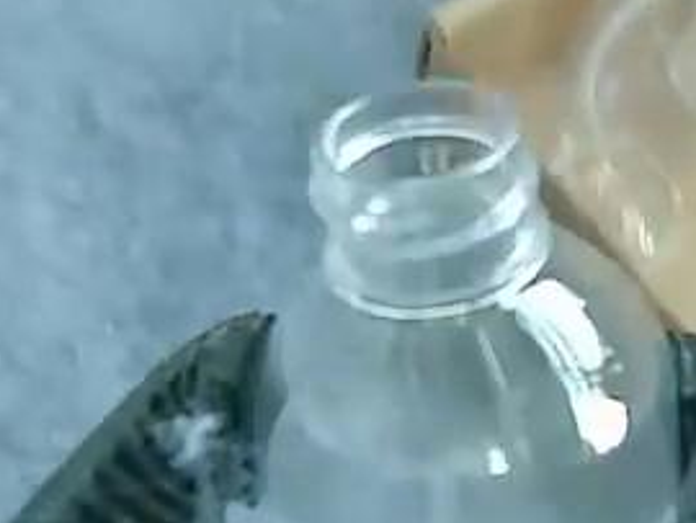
The z-distance from the camera to the spot at pixel <16, 171> is 10.9 in.
The z-distance from the camera to the spot at pixel <279, 477> is 4.4 in.
The z-distance from the camera to the spot at pixel <694, 328> is 10.3 in.
The z-distance from the camera to the spot at pixel <290, 364> is 4.4 in.
The z-distance from the camera to the spot at pixel <140, 179> is 10.9 in.
The z-distance from the camera to the spot at pixel <91, 91> is 11.3 in.
The distance from the camera to the spot at pixel <532, 45> is 11.0 in.
